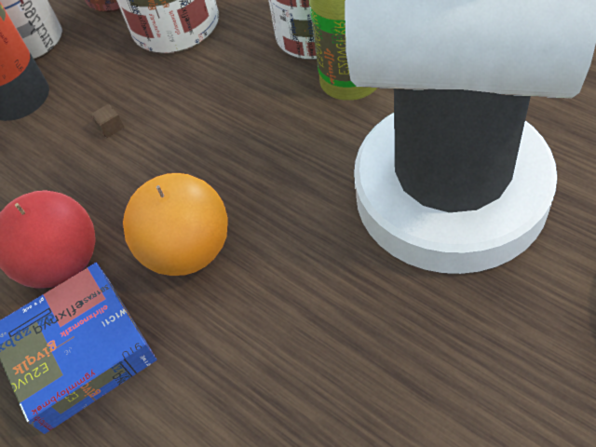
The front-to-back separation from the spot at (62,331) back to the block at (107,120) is 12 centimetres.
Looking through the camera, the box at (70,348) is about 44 centimetres away.
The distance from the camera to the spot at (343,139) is 55 centimetres.
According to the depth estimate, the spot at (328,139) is 55 centimetres from the camera.
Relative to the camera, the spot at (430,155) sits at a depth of 41 centimetres.
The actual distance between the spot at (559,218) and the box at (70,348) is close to 35 centimetres.
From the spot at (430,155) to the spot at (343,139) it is 14 centimetres.
